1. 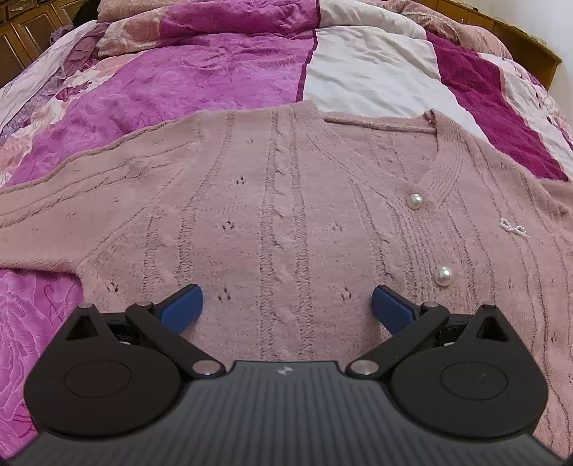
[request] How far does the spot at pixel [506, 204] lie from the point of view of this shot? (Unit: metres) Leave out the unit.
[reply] 0.198
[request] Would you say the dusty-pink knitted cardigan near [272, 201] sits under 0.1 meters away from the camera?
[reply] No.
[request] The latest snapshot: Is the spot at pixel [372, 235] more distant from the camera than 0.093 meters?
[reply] Yes.
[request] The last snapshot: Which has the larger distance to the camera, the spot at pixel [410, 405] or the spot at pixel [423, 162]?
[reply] spot at pixel [423, 162]
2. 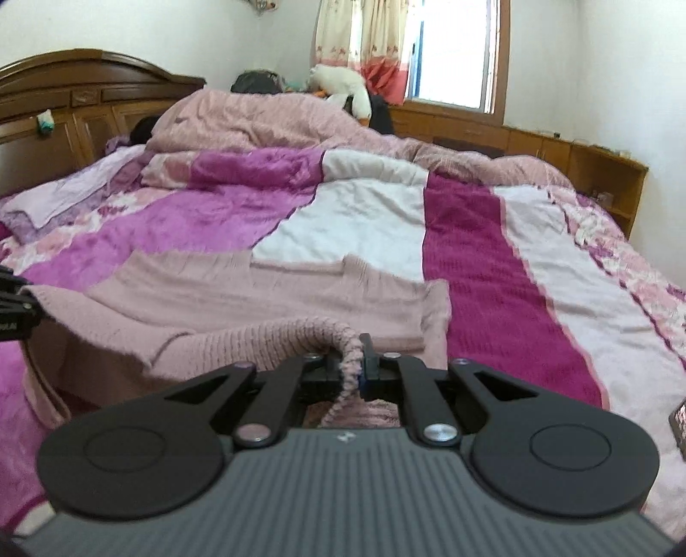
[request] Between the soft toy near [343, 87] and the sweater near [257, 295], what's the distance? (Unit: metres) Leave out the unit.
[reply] 2.309
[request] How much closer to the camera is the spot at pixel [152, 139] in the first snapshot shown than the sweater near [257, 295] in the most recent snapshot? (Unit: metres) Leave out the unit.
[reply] 0.127
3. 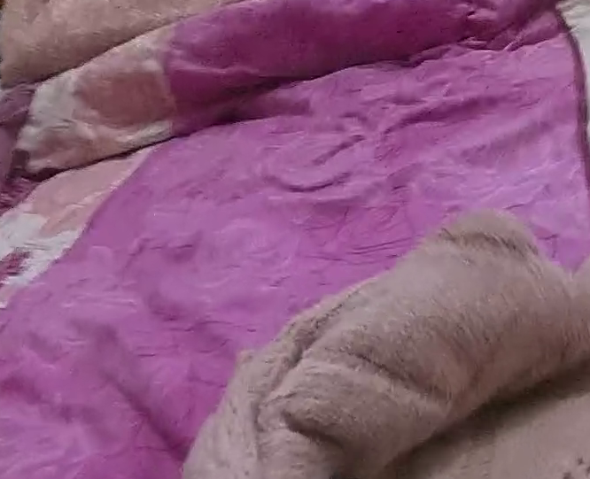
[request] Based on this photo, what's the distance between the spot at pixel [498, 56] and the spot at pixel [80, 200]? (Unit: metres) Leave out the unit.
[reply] 0.413
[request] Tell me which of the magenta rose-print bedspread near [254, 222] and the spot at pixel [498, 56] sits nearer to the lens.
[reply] magenta rose-print bedspread near [254, 222]
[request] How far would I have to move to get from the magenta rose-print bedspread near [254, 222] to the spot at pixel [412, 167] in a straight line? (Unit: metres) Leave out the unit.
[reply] 0.106
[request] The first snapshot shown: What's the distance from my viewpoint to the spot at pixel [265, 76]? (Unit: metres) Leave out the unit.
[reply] 0.362
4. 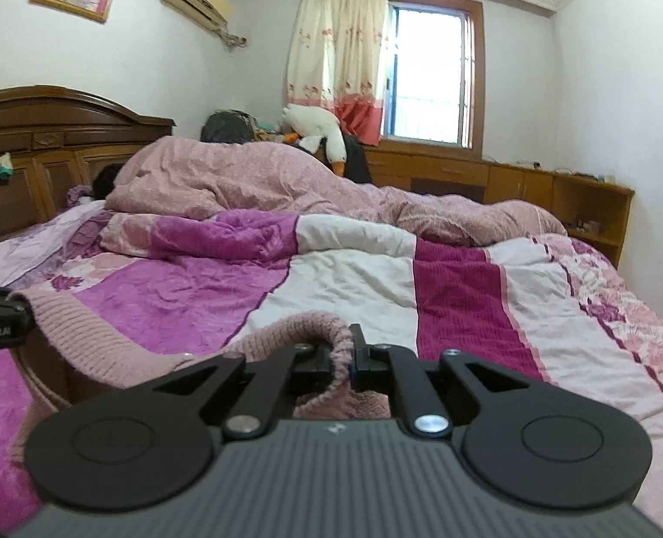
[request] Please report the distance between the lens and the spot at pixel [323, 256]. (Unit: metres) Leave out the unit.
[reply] 0.715
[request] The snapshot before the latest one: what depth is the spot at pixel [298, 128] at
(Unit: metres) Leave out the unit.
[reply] 0.561
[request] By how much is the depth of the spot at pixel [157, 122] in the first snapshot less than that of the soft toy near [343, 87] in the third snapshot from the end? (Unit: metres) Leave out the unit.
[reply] 1.930
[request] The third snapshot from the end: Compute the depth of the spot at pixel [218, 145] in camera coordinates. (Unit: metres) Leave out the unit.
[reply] 0.901
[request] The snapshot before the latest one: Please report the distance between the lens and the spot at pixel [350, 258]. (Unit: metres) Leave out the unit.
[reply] 0.357
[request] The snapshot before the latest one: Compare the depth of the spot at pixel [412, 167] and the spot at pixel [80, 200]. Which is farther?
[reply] spot at pixel [80, 200]
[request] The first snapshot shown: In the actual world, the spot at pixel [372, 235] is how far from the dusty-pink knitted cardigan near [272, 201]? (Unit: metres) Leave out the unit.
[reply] 0.075
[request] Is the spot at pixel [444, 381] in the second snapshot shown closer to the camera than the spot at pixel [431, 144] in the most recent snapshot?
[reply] Yes.
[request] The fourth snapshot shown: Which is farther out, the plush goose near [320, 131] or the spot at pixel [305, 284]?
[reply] plush goose near [320, 131]
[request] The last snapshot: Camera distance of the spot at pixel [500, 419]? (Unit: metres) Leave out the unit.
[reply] 0.054
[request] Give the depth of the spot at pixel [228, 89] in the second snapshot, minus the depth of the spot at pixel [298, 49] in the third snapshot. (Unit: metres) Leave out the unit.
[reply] 1.657
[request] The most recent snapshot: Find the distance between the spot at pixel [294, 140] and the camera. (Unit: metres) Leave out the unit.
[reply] 2.307
